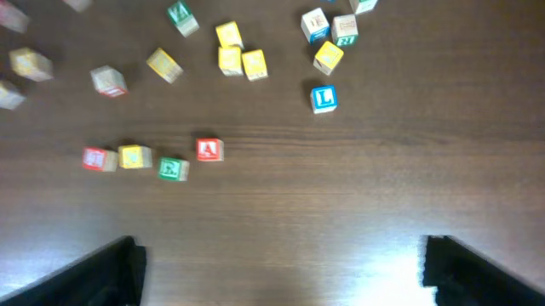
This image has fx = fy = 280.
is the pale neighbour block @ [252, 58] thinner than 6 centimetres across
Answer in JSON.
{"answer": true}
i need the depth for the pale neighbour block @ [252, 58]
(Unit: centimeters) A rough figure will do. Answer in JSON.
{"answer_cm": 40}
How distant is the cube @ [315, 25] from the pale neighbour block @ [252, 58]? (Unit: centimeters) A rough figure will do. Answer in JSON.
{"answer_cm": 10}
